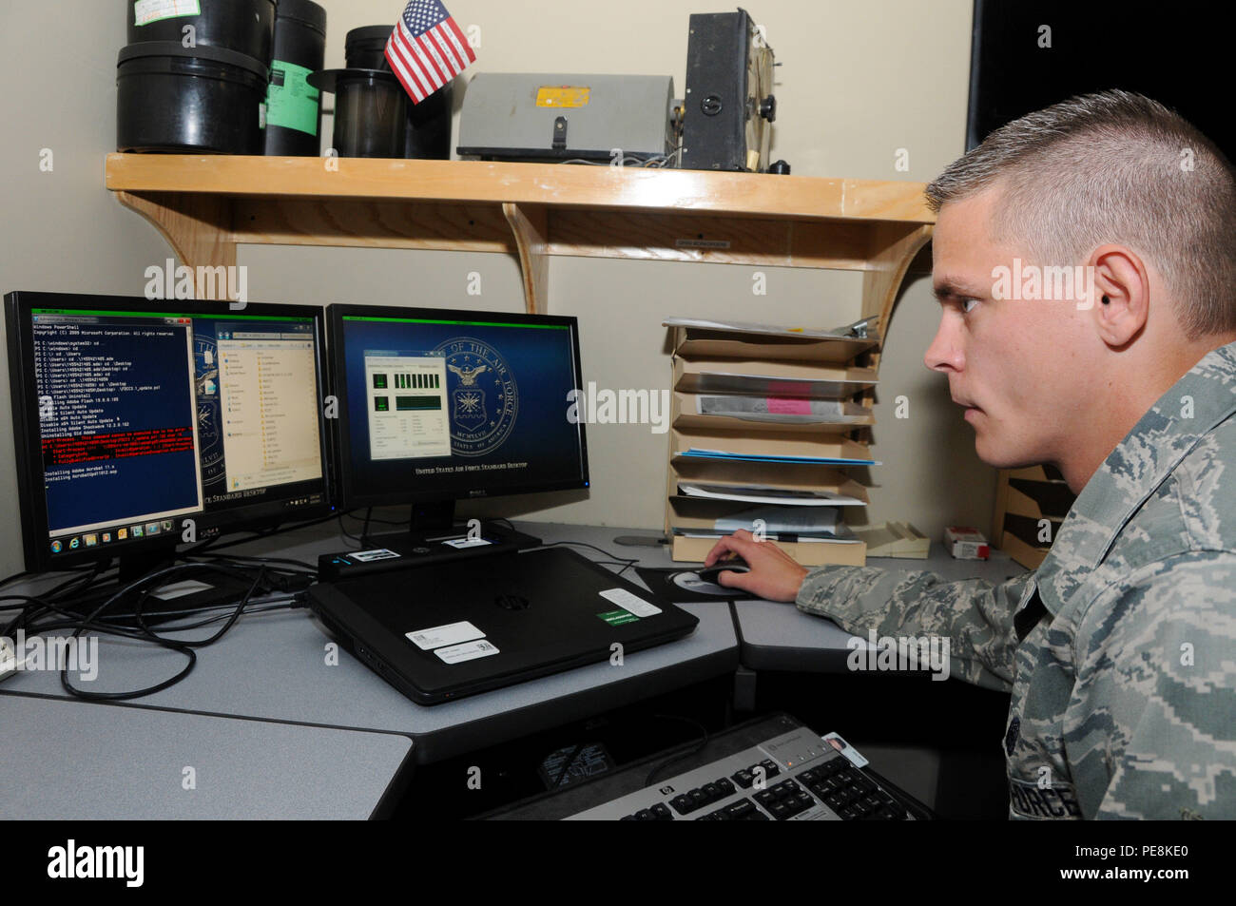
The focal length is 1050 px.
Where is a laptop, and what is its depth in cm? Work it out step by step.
Pixel: (491, 622)
Edge pixels: (328, 626), (691, 614)
Size in the image = sqrt((691 - 328)^2 + (626 - 614)^2) = 363 px
Real size ≈ 39.5 cm
Distance = focal length * real size / size in the image = 1050 * 39.5 / 363 = 114.3 cm
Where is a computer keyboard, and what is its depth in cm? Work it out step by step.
Pixel: (762, 787)
Edge pixels: (569, 818), (897, 798)
Size in the image = sqrt((897 - 569)^2 + (818 - 798)^2) = 329 px
Real size ≈ 31.1 cm
Distance = focal length * real size / size in the image = 1050 * 31.1 / 329 = 99.3 cm
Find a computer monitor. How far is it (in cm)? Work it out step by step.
Pixel: (453, 407)
Edge pixels: (340, 402), (577, 419)
Size in the image = sqrt((577 - 340)^2 + (419 - 402)^2) = 238 px
Real size ≈ 33.4 cm
Distance = focal length * real size / size in the image = 1050 * 33.4 / 238 = 147.4 cm
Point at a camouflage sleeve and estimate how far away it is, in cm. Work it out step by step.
Pixel: (925, 613)
Edge pixels: (803, 581), (1016, 638)
Size in the image = sqrt((1016 - 803)^2 + (638 - 581)^2) = 220 px
Real size ≈ 25.7 cm
Distance = focal length * real size / size in the image = 1050 * 25.7 / 220 = 122.7 cm
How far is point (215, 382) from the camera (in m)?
1.263
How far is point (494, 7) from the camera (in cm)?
163.5
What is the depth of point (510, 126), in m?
1.478
